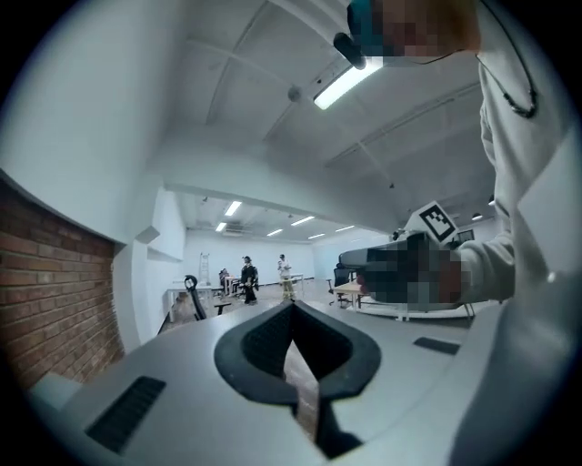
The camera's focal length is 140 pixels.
I wonder if the spot at [369, 219] is further away from the camera than the spot at [336, 190].
A) No
B) Yes
Answer: B) Yes
If I'm looking through this camera, how far away is the spot at [201, 186]?
A) 5.59 m
B) 1.43 m
C) 2.83 m
Answer: B) 1.43 m
how far apart the spot at [264, 134] and the spot at [255, 260]
A) 4.01 m
B) 6.49 m
Answer: B) 6.49 m
How much distance separates the camera from the spot at [264, 134]?
A) 2.01 m
B) 1.21 m
C) 0.73 m
Answer: A) 2.01 m
I want to know how far the spot at [178, 160] is from the camera.
A) 0.66 m
B) 1.28 m
Answer: B) 1.28 m
From this vantage point, how far off is the spot at [255, 260]?
A) 10.54 m
B) 14.94 m
C) 21.18 m
D) 7.43 m
Answer: D) 7.43 m
From the spot at [336, 190], how far is the spot at [209, 191]?
A) 2.74 m
B) 1.25 m
Answer: A) 2.74 m
I need to know if the spot at [209, 191] is closer than 0.9 m to the camera.
A) No
B) Yes
Answer: A) No
